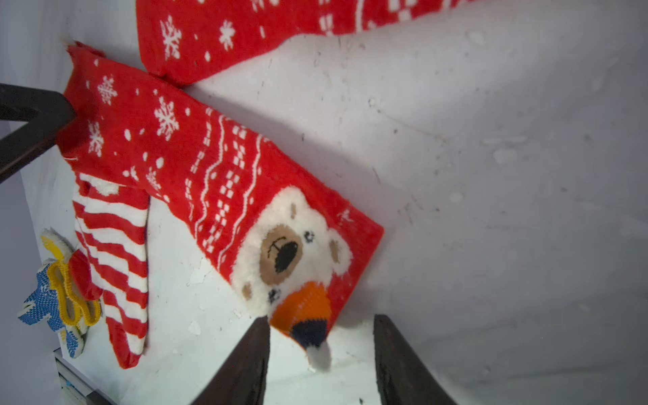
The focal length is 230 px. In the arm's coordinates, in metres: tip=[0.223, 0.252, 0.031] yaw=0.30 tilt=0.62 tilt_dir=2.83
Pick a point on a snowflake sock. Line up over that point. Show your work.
Snowflake sock: at (196, 37)
Spot straight below the gripper: (321, 328)
Gap right in the image ≈ -0.083 m
Gap up in the image ≈ 0.129 m
Image right, in the arm's axes = (cos(yaw), sin(yaw)) = (cos(0.30), sin(0.30)) = (0.955, 0.296)
Image up, in the arm's axes = (-sin(yaw), cos(yaw)) = (-0.296, 0.955)
Move = gap right * image right + gap up * image up = -0.083 * (0.955, 0.296) + 0.129 * (-0.296, 0.955) = (-0.117, 0.099) m
Goal = tip + move = (0.223, 0.252) + (-0.117, 0.099) = (0.106, 0.351) m
Distance to move = sqrt((-0.117)^2 + 0.099^2) = 0.153 m
Lined up before the move (within 0.02 m)? 0.153 >= 0.02, so no
